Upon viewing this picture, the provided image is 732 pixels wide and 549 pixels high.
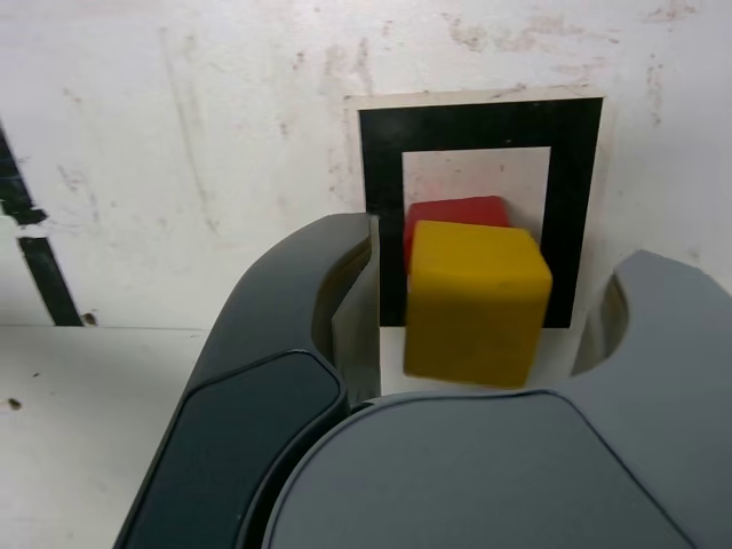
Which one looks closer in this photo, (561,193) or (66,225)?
(561,193)

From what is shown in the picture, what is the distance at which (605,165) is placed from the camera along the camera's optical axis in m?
0.18

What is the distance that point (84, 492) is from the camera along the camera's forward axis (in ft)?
1.08

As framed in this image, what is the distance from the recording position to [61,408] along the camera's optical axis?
29.3cm

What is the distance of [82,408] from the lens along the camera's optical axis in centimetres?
29.1

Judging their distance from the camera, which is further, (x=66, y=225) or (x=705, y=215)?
(x=66, y=225)

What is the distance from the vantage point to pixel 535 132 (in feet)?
0.59

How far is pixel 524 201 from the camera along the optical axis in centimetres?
19.3

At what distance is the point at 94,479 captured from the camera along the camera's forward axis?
1.054 ft

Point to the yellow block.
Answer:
(475, 309)

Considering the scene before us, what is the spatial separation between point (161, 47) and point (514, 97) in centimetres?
14.7

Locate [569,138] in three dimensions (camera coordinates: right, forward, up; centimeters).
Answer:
(8.4, 18.0, 5.5)

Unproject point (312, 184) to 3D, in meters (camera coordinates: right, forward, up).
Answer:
(-0.023, 0.203, 0.041)

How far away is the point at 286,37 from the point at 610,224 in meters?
0.16

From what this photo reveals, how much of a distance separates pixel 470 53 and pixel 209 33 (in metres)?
0.10

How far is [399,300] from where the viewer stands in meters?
0.22

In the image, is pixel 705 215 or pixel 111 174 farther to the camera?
pixel 111 174

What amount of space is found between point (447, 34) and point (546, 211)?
0.08 metres
